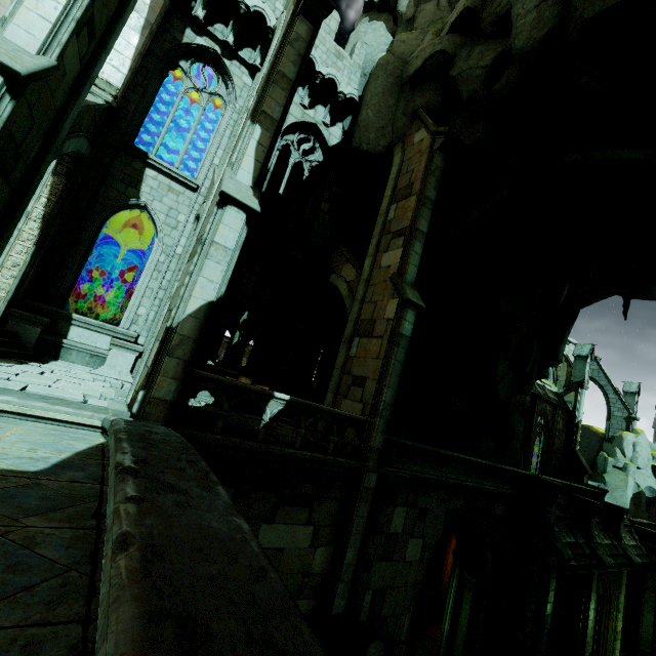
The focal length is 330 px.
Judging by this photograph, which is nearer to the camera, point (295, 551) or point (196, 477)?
point (196, 477)

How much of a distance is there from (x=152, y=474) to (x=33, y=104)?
7.64 meters

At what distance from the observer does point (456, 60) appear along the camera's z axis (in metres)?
12.5

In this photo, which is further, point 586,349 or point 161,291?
point 586,349

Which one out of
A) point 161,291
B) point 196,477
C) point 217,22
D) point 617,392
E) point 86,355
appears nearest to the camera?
point 196,477

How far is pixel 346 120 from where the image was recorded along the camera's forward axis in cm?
1579

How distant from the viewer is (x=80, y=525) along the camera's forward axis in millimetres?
2133

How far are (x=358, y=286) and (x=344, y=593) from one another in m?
9.34

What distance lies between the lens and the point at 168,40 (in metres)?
12.1

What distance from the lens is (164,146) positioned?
53.9 feet

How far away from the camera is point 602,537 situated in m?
16.6

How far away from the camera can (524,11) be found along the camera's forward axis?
9.48 metres

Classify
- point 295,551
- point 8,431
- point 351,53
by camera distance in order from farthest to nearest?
point 351,53
point 295,551
point 8,431

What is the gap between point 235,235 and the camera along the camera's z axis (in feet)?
23.7

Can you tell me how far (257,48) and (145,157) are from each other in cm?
683

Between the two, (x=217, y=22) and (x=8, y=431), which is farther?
(x=217, y=22)

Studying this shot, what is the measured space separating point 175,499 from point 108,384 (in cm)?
885

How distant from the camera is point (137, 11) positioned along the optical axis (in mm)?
11242

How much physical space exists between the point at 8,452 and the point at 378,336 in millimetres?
8783

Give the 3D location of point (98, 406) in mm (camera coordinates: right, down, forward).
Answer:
(-4526, 1549, 6480)

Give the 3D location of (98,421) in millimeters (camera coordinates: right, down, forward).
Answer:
(-4054, 1660, 5805)

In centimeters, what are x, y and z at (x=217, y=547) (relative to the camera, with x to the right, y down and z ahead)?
(-60, 119, 178)

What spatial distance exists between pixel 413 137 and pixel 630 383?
36.6 m
